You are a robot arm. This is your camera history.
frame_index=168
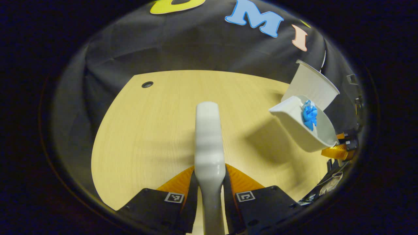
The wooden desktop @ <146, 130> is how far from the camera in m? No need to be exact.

The depth is 0.23 metres.

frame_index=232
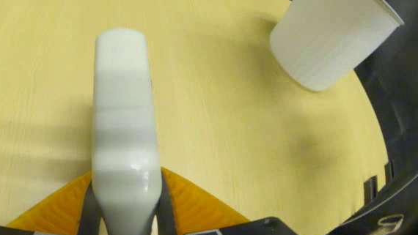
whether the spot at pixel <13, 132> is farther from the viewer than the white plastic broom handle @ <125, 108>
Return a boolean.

True

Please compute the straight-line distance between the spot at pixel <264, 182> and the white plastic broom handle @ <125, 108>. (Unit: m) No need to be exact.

It's about 0.32 metres.

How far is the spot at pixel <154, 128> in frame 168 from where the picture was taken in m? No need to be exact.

Approximately 0.24 metres.

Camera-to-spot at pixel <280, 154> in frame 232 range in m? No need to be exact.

Maybe 0.43 metres.

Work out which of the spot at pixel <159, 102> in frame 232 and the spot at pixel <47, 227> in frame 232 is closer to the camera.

The spot at pixel <47, 227> in frame 232.

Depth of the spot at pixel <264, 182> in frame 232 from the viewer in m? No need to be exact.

Approximately 0.39 metres.

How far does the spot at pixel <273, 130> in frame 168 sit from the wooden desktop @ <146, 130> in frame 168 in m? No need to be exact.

Around 0.36 metres.

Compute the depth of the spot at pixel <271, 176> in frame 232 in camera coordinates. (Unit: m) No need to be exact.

The spot at pixel <271, 176> in frame 232 sits about 0.40 metres away.

